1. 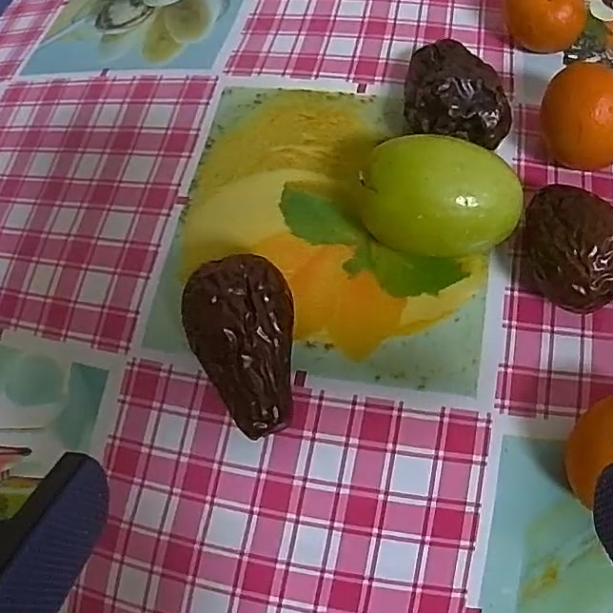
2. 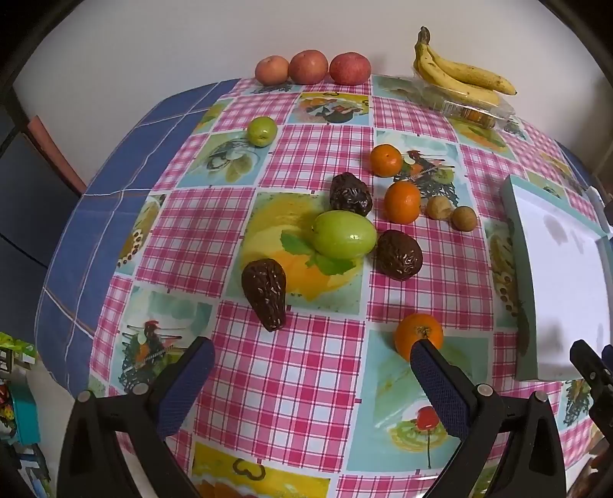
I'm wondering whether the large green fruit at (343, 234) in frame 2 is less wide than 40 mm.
no
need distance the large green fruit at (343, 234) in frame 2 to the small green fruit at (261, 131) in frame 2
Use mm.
around 180 mm
